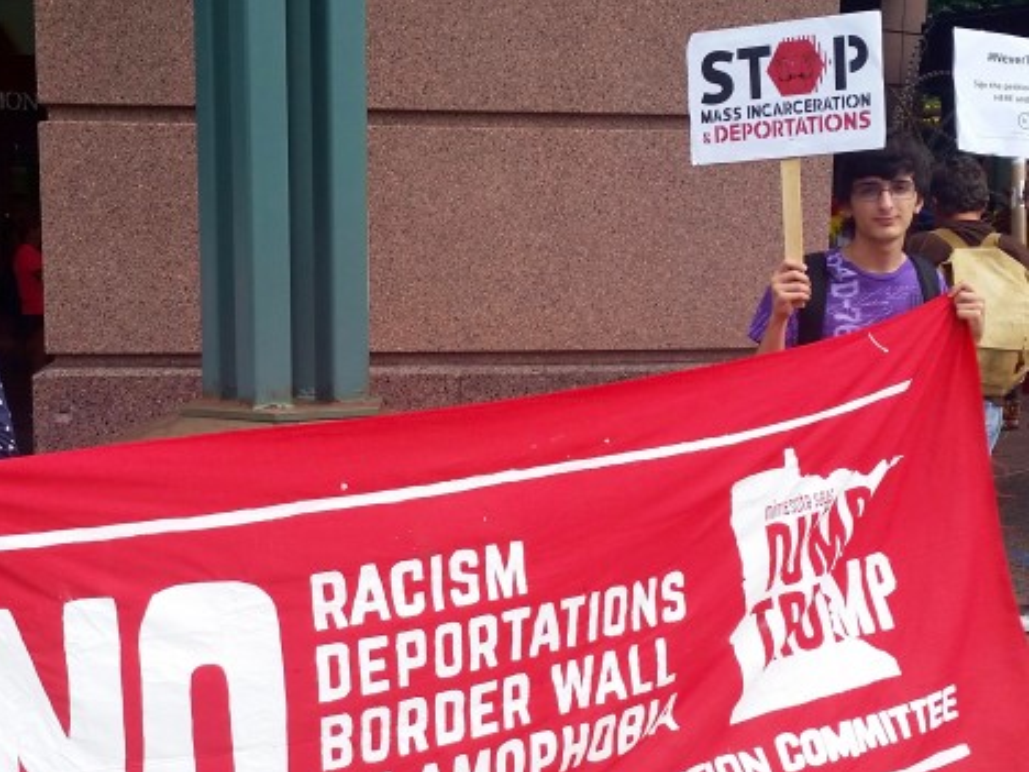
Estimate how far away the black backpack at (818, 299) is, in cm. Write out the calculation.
Edge pixels: (810, 289), (941, 293)
Physical span ≈ 35.0 cm
Span in pixels = √((941 − 810)² + (293 − 289)²) = 131 px
Focal length ≈ 1760 px
Distance = focal length × physical span / span in pixels = 1760 × 35.0 / 131 = 470.2 cm
